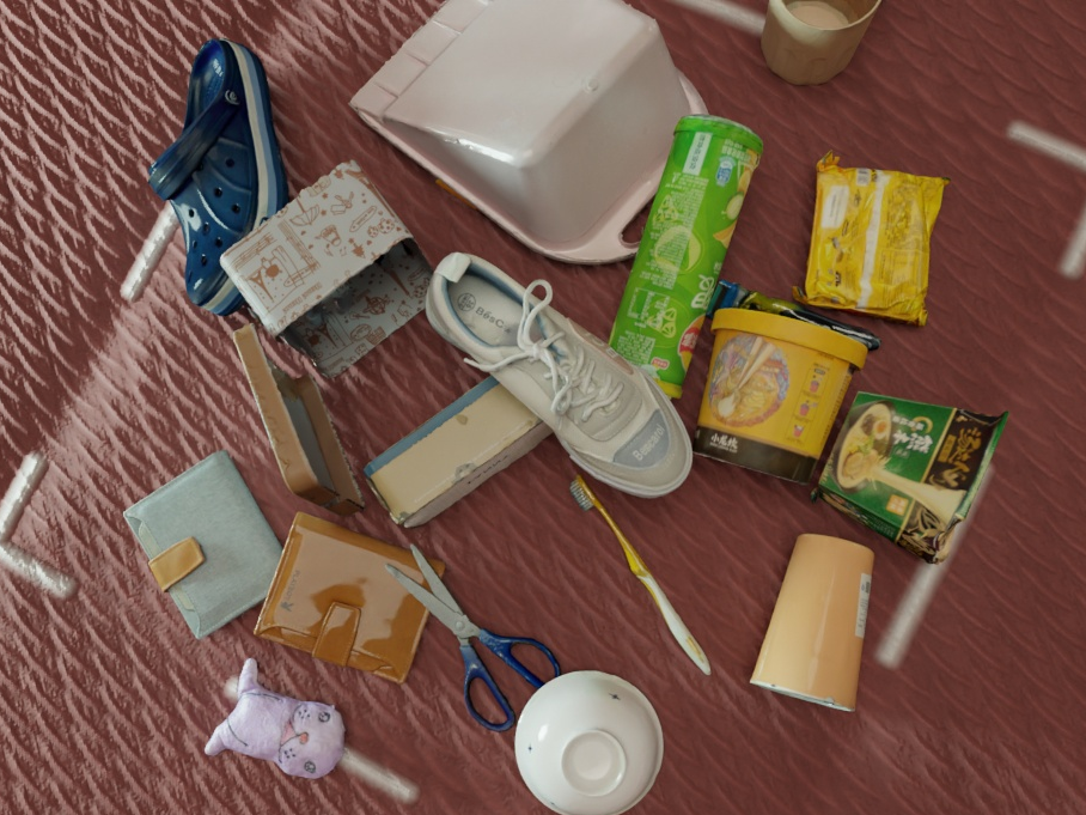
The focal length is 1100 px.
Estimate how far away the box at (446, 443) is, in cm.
88.6
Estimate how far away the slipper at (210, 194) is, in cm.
91.5
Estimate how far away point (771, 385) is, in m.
0.795
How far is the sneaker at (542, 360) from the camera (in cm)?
80.0
